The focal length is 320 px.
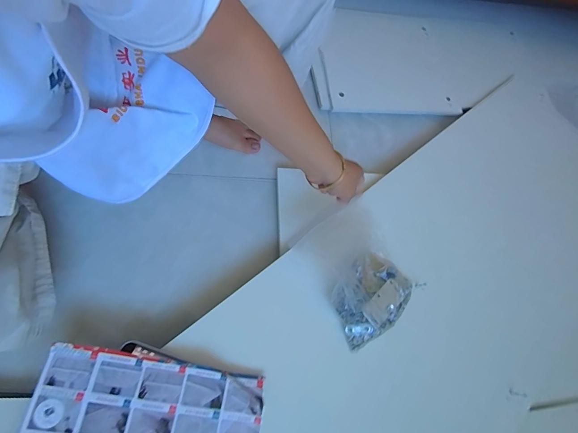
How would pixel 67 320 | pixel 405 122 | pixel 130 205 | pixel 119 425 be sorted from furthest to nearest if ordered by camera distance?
1. pixel 405 122
2. pixel 130 205
3. pixel 67 320
4. pixel 119 425

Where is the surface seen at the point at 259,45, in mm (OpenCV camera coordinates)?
(-29, -165, 310)

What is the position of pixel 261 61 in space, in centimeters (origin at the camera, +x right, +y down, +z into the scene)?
(-2.7, -15.5, 32.0)

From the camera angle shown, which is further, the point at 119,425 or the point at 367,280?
the point at 367,280

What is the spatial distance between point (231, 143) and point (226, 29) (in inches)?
13.17

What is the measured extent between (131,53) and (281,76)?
19.1 cm

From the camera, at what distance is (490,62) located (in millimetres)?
824

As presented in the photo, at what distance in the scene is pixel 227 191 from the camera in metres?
0.595

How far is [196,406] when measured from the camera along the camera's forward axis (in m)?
0.406

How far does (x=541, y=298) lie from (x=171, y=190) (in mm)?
910

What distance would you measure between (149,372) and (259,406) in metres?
0.148

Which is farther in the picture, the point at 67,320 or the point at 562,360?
the point at 562,360

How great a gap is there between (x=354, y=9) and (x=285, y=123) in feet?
1.854

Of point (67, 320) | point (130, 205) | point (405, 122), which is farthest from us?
point (405, 122)

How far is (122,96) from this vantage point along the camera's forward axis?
41.3 cm

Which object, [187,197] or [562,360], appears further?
[562,360]

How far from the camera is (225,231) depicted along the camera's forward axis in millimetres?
574

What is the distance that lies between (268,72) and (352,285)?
326mm

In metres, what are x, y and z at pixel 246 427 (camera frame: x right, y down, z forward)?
(-0.055, 0.271, 0.412)

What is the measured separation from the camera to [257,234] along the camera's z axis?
577mm

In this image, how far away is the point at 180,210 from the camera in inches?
22.49

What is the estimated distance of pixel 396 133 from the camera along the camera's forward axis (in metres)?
0.711

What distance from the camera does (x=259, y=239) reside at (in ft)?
1.885
